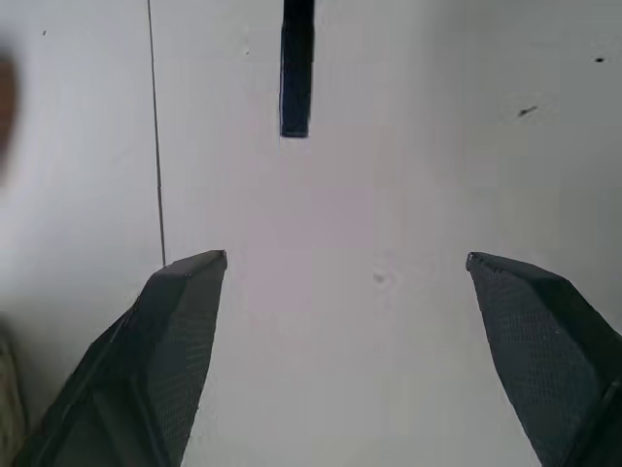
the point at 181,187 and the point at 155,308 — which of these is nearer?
the point at 155,308

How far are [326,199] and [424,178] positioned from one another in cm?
3.8

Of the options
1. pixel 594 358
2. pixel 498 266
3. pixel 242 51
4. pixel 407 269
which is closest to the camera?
pixel 594 358

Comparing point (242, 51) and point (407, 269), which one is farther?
point (242, 51)

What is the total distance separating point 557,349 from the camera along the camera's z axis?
6.7 centimetres

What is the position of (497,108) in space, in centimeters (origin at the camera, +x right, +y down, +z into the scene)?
(6.1, -4.2, 12.5)

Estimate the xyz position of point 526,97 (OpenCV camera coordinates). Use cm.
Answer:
(6.9, -4.4, 12.1)

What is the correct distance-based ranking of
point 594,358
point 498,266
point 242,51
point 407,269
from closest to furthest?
point 594,358 < point 498,266 < point 407,269 < point 242,51

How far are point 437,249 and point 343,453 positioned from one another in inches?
3.16

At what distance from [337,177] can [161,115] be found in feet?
0.366

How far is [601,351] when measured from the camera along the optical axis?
0.198 feet

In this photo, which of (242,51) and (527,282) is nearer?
(527,282)

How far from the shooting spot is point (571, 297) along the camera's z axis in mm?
70

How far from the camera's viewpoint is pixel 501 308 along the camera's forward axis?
8.5 cm

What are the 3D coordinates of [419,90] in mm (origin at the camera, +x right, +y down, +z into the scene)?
(39, -52, 137)

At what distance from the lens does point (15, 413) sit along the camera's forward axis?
0.204 metres

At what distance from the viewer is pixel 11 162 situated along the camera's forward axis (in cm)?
26.5

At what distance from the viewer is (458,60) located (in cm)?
13.2

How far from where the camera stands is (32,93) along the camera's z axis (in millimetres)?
263

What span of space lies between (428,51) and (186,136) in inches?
4.73

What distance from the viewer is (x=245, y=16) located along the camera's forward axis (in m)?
0.179

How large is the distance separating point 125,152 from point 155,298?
0.173m

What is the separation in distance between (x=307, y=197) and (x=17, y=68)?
26.7cm
